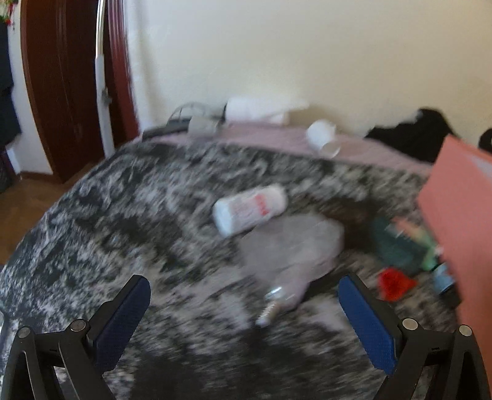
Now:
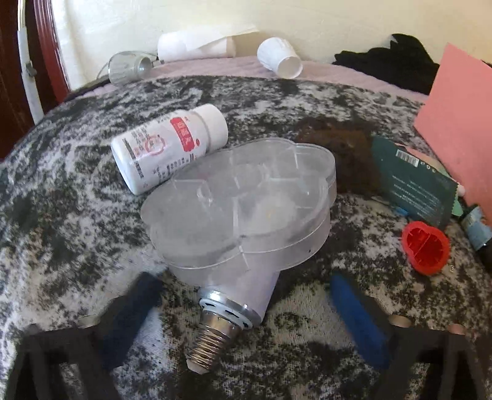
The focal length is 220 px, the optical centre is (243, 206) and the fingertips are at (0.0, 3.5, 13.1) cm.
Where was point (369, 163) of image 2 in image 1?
[367, 233]
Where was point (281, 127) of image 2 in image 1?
[318, 202]
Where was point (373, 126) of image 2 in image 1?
[380, 204]
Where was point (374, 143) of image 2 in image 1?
[374, 221]
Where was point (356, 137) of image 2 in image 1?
[364, 215]
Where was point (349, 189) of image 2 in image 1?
[353, 247]
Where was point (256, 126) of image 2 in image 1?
[302, 200]
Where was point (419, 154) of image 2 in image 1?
[407, 226]
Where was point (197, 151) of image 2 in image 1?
[268, 216]
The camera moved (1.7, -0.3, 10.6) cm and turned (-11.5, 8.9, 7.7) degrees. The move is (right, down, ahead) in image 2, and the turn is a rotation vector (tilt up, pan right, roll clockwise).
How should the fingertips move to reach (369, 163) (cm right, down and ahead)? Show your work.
Same point in image 1: (367, 233)
Lens distortion: too large to triangulate
Depth ≈ 13.9 cm
Right of the camera ≈ 9.2 cm
Down from the camera ≈ -3.2 cm
Offset = (right, down, depth) - fingertips = (9.2, -3.2, 13.9) - (0.0, 3.5, 13.1) = (9.2, -6.7, 0.8) cm
Would closing now pinch that exact spot? no
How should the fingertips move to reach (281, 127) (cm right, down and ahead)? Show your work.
Same point in image 1: (318, 202)
Lens distortion: too large to triangulate
Depth ≈ 18.0 cm
Right of the camera ≈ 3.3 cm
Down from the camera ≈ -6.8 cm
Offset = (right, down, depth) - fingertips = (3.3, -6.8, 18.0) - (0.0, 3.5, 13.1) = (3.3, -10.3, 4.9) cm
Would closing now pinch that exact spot? no
